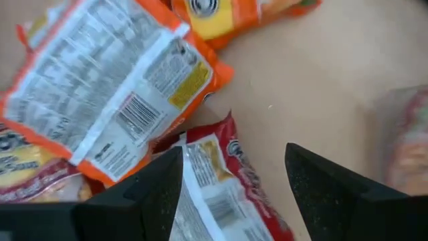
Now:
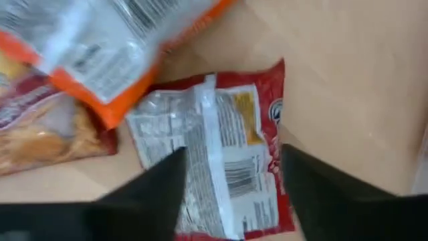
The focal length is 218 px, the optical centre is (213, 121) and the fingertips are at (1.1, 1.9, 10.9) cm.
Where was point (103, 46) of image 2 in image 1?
[112, 144]
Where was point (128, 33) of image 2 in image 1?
[127, 137]
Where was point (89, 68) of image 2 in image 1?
[103, 158]
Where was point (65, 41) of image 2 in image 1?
[90, 144]
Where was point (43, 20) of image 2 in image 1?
[77, 132]
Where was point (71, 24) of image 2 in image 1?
[94, 135]
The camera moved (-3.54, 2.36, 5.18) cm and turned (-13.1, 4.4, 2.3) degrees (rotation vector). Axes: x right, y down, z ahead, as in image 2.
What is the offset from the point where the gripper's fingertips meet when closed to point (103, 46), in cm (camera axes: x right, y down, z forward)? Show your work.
Same point in image 1: (112, 144)
Lens distortion: small
Corrected for the turn = (112, 144) rotated by (13.1, -4.4, -2.3) degrees = (91, 98)
Disparity in y = 98 - 46 = 52 px
Pixels from centre = 98 - 121 = -23 px
Depth = (focal length * move down - pixels from centre * move ahead) / disparity = (218 * 2.36 - (-23) * 5.18) / 52 = (514.48 - (-119.14)) / 52 = 633.62 / 52 = 12.2 cm
Right of the camera = (x - centre x) * depth / focal length = (103 - 213) * 12.2 / 218 = -6.2 cm
Down from the camera = (y - centre y) * depth / focal length = (46 - 121) * 12.2 / 218 = -4.2 cm
Offset = (right, down, depth) - fingertips = (-6.2, -4.2, 12.2) - (1.1, 1.9, 10.9) = (-7.3, -6.1, 1.3) cm
Would closing now pinch that exact spot? no
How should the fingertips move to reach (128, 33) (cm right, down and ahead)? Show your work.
Same point in image 1: (127, 137)
Lens distortion: small
Corrected for the turn = (127, 137) rotated by (13.1, -4.4, -2.3) degrees = (106, 90)
Disparity in y = 90 - 33 = 57 px
Pixels from centre = 90 - 121 = -31 px
Depth = (focal length * move down - pixels from centre * move ahead) / disparity = (218 * 2.36 - (-31) * 5.18) / 57 = (514.48 - (-160.58)) / 57 = 675.06 / 57 = 11.8 cm
Right of the camera = (x - centre x) * depth / focal length = (128 - 213) * 11.8 / 218 = -4.6 cm
Down from the camera = (y - centre y) * depth / focal length = (33 - 121) * 11.8 / 218 = -4.8 cm
Offset = (right, down, depth) - fingertips = (-4.6, -4.8, 11.8) - (1.1, 1.9, 10.9) = (-5.7, -6.7, 0.9) cm
Would closing now pinch that exact spot? no
